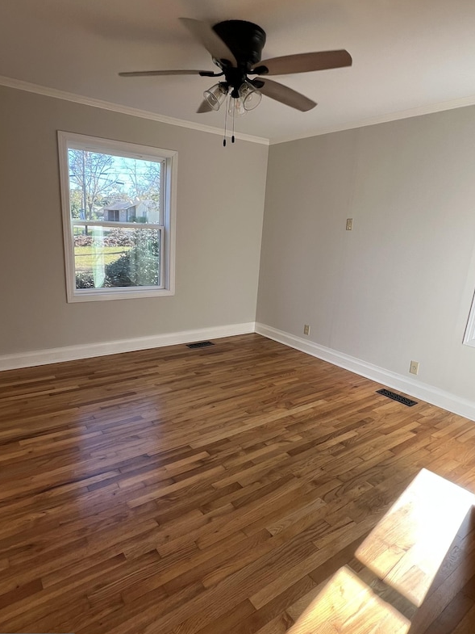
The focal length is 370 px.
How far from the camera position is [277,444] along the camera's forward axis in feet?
8.27

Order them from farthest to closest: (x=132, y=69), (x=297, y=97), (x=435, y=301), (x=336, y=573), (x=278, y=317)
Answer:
(x=278, y=317)
(x=435, y=301)
(x=132, y=69)
(x=297, y=97)
(x=336, y=573)

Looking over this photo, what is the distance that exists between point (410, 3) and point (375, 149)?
1.86 metres

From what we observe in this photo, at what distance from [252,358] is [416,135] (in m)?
2.64

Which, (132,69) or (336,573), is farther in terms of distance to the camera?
(132,69)

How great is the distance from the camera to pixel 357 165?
147 inches

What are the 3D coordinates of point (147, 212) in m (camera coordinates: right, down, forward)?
(-1.01, -1.17, 4.11)

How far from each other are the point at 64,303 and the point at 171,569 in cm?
285

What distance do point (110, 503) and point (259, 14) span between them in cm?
263

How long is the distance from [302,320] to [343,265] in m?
0.88

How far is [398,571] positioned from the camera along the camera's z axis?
5.34ft

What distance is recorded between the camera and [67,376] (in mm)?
3402

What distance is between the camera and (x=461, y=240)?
303 centimetres

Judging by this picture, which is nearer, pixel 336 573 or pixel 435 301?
pixel 336 573

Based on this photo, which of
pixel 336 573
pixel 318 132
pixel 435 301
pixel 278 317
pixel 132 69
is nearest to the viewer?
pixel 336 573

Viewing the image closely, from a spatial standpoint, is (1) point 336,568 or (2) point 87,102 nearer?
(1) point 336,568

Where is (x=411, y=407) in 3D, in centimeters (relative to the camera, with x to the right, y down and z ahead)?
(153, 80, 324)

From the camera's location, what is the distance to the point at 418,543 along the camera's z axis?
1793 millimetres

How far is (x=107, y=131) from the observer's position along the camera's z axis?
11.7 ft

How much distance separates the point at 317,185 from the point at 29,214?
297 cm

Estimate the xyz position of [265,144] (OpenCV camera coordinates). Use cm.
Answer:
(35, -218, 468)

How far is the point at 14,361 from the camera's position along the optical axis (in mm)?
3485

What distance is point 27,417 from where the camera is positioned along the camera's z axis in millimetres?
2667
